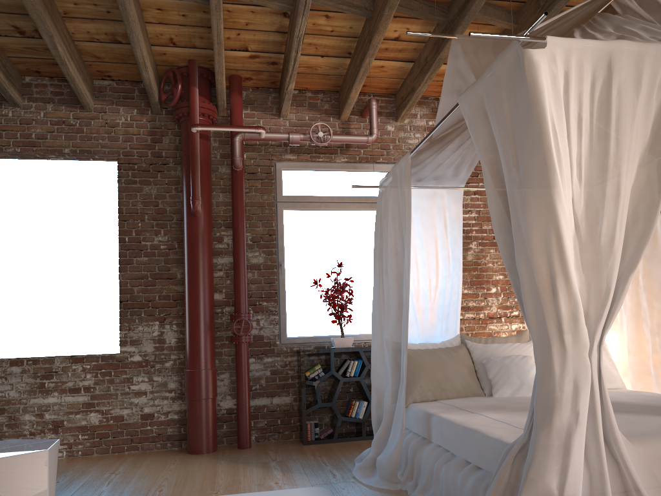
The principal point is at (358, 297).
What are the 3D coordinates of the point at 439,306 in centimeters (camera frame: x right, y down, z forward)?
(62, 7, 434)

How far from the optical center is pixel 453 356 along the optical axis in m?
4.12

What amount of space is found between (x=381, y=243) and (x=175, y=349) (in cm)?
229

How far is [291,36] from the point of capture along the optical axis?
14.2ft

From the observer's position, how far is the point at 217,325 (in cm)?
527

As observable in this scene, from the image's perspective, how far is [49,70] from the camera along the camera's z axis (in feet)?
16.3

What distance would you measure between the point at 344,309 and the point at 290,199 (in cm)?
124

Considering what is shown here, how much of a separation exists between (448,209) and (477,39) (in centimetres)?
148

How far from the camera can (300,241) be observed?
558 centimetres

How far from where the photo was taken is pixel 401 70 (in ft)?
17.3

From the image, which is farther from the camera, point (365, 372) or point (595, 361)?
point (365, 372)

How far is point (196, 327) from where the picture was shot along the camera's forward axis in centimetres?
493

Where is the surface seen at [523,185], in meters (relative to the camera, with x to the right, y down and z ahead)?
(0.65, -0.44, 2.23)

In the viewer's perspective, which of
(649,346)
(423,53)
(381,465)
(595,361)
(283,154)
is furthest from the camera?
(283,154)

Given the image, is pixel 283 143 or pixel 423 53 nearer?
pixel 423 53

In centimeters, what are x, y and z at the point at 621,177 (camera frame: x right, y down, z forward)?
(101, -46, 219)

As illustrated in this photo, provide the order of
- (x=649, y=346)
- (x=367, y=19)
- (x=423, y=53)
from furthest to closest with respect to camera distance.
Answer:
(x=423, y=53) > (x=367, y=19) > (x=649, y=346)

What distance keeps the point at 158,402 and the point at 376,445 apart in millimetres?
2268

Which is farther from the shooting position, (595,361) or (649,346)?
(649,346)

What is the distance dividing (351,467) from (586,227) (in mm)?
2642

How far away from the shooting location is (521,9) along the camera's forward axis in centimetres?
442

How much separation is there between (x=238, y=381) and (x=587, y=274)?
353 cm

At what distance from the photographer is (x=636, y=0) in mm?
2902
